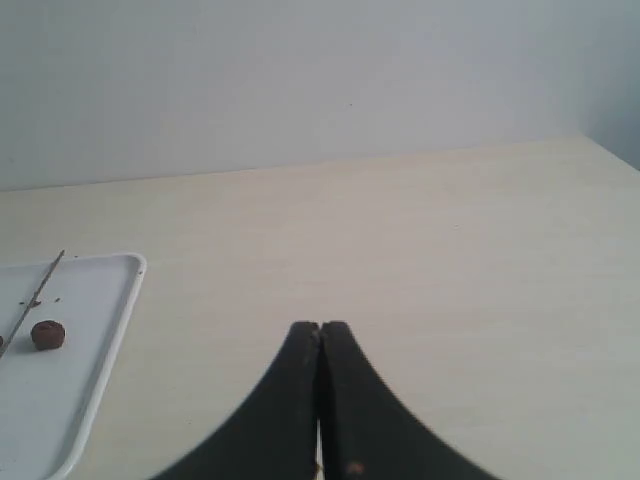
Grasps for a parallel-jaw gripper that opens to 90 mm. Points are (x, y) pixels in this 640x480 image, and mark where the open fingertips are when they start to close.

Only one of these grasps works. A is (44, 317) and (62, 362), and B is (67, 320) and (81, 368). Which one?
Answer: A

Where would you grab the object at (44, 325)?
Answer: [[19, 352], [80, 326]]

